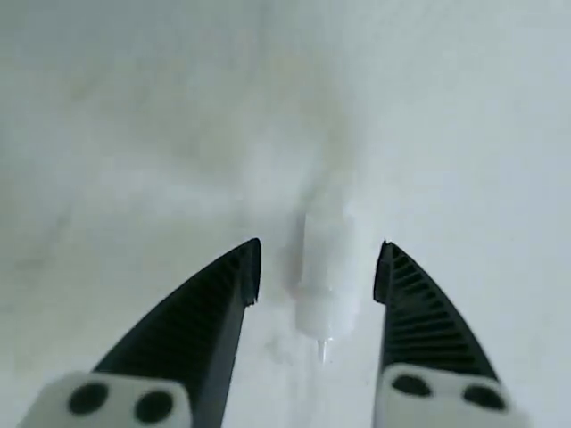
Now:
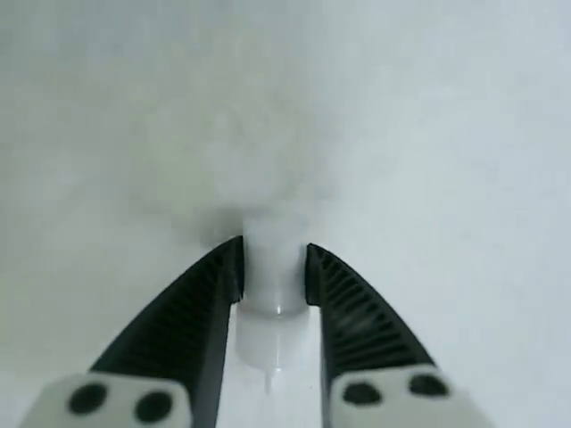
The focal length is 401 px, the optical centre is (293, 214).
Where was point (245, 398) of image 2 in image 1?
[280, 372]
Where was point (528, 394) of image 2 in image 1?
[532, 373]
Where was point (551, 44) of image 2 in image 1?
[544, 64]
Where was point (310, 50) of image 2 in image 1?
[335, 77]
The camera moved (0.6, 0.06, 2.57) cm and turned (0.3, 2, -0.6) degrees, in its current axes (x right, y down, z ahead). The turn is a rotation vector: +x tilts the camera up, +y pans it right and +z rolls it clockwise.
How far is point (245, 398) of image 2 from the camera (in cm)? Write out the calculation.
Same point in image 1: (280, 372)
Lens distortion: small
With the camera's turn undone = (280, 372) rotated by (-0.3, -2, 0.6) degrees = (264, 375)
Shift in y = 375 − 398 = -23 px
Pixels from centre = 375 − 214 = 161 px
Depth = (focal length × move down − pixels from centre × move ahead) ÷ shift = (401 × 0.06 − 161 × 2.57) ÷ (-23) = (24.06 − 413.77) ÷ (-23) = -389.71 ÷ (-23) = 16.9 cm
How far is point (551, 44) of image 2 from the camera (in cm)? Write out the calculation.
Same point in image 1: (544, 64)
Lens distortion: small
With the camera's turn undone = (544, 64) rotated by (-0.3, -2, 0.6) degrees = (526, 72)
Shift in y = 72 − 44 = 28 px
Pixels from centre = 72 − 214 = -142 px
Depth = (focal length × move down − pixels from centre × move ahead) ÷ shift = (401 × 0.06 − (-142) × 2.57) ÷ 28 = (24.06 − (-364.94)) ÷ 28 = 389 ÷ 28 = 13.9 cm
